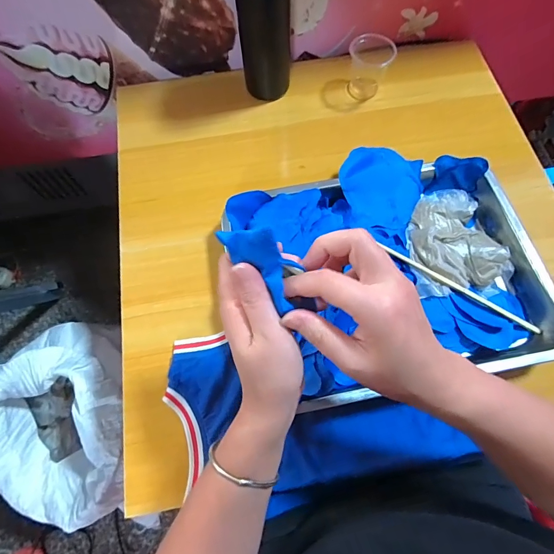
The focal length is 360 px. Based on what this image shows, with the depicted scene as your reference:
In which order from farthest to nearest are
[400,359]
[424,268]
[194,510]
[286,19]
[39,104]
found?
[39,104] > [286,19] > [424,268] > [194,510] > [400,359]

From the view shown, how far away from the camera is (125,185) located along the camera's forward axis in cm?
50.8

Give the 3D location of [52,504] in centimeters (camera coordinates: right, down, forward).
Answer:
(-37.1, 37.7, 58.9)

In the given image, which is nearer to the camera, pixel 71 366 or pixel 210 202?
pixel 210 202

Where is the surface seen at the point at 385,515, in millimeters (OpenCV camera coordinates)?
(83, 182, 272)

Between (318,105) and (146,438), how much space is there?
53.5 centimetres

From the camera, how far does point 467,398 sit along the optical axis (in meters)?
0.236

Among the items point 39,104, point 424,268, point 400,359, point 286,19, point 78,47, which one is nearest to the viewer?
point 400,359

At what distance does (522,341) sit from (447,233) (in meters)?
0.154

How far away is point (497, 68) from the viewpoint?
3.918 feet

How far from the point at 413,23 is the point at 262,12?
1.040ft

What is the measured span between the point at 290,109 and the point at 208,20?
0.604 ft

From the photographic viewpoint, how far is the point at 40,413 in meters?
0.670

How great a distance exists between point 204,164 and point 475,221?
15.51 inches

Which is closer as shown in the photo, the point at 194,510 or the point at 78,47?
the point at 194,510

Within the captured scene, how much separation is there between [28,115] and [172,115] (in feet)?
0.962

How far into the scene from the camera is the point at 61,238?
38.66 inches

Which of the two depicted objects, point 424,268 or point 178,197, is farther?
point 178,197

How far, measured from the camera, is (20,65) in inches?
22.64

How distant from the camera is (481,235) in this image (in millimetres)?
459

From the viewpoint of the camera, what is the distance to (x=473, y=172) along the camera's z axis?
47.9 centimetres

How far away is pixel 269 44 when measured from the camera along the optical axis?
514 mm

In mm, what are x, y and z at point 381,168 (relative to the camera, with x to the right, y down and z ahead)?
(137, -142, 468)
